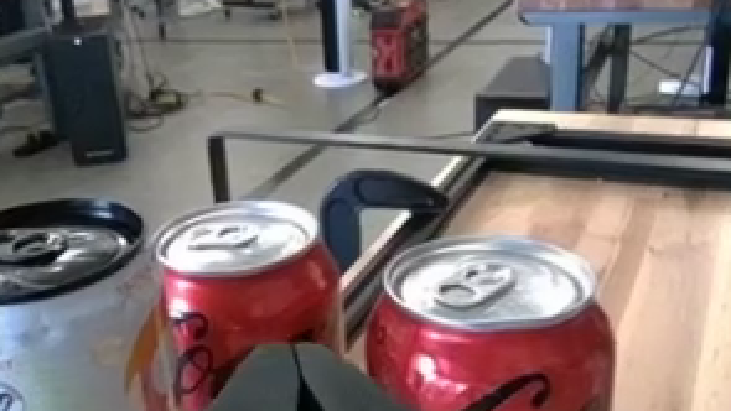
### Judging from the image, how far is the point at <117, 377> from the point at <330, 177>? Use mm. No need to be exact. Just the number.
3021

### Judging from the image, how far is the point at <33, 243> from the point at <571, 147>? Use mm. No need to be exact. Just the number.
657

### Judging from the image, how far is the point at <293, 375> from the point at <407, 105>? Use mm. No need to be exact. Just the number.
3819

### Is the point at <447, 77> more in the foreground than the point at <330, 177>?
No.

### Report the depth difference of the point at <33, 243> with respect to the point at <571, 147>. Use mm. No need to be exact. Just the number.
-600

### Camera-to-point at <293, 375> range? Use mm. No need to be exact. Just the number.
93

